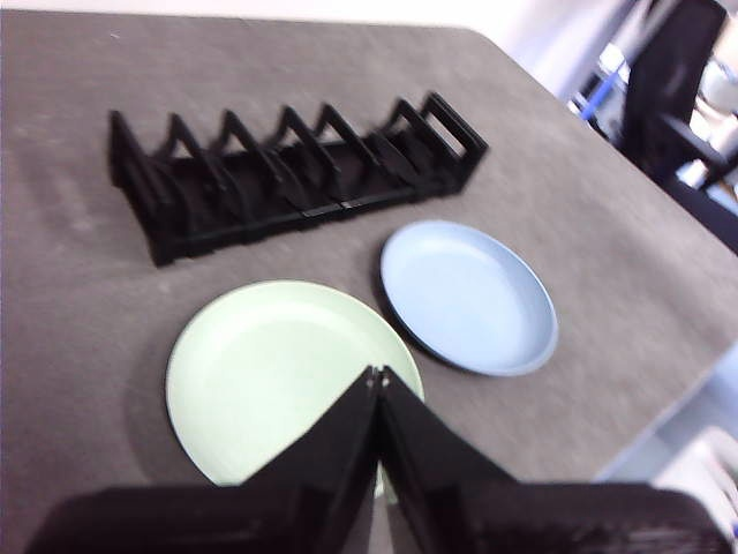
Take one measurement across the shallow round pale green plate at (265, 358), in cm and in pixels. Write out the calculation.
Actual size ≈ 19.2 cm
Edges: (171, 417), (380, 318)
Size in pixels = sqrt((380 - 171)^2 + (417 - 318)^2) = 231 px
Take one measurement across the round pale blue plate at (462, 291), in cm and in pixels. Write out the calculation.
Actual size ≈ 20.0 cm
Edges: (400, 230), (537, 368)
Size in pixels = sqrt((537 - 400)^2 + (368 - 230)^2) = 194 px
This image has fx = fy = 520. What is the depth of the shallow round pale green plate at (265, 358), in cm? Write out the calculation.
Distance = focal length * actual size / size in pixels = 520 * 19.2 / 231 = 43.2 cm
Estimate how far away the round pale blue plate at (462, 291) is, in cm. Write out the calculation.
Distance = focal length * actual size / size in pixels = 520 * 20.0 / 194 = 53.6 cm
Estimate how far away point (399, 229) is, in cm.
60.4
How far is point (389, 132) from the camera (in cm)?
67.3
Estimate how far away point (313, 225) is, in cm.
54.9
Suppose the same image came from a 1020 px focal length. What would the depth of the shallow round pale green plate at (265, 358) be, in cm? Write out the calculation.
Distance = focal length * actual size / size in pixels = 1020 * 19.2 / 231 = 84.8 cm
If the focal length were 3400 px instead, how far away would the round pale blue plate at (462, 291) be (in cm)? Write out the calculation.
Distance = focal length * actual size / size in pixels = 3400 * 20.0 / 194 = 350.5 cm
